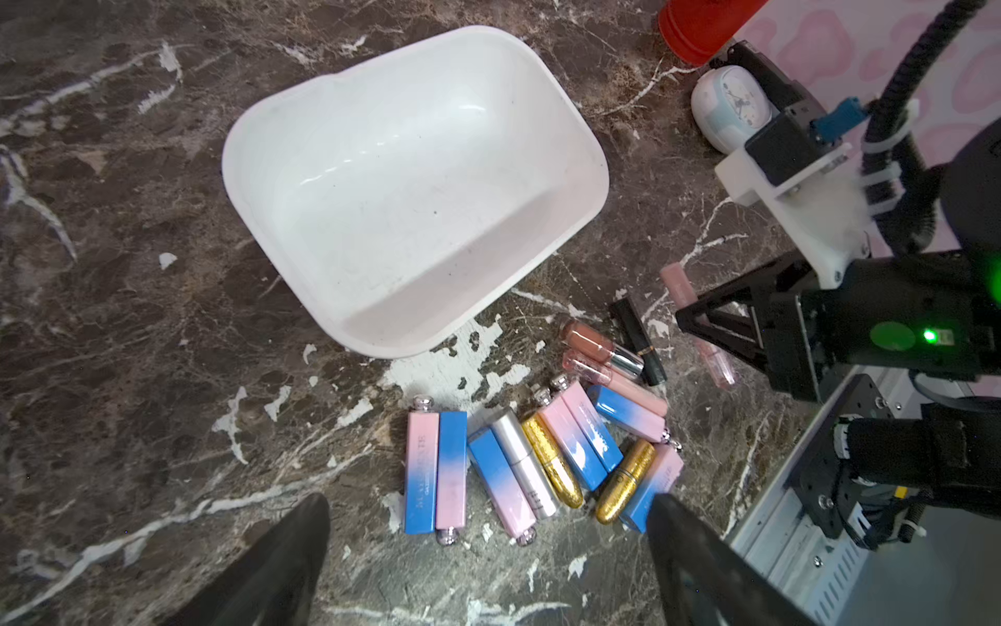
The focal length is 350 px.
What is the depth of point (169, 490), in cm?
20.0
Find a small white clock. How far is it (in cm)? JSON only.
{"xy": [731, 107], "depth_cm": 41.2}
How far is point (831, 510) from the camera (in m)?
0.360
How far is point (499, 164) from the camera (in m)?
0.321
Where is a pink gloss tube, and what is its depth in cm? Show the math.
Location: (599, 374)
Opposite edges: (563, 356), (668, 408)
Size in the image = √((668 − 563)² + (408 − 356)²) = 117 px
True size ≈ 10.8 cm
Distance = focal length × true size / size in the image = 350 × 10.8 / 117 = 32.3 cm
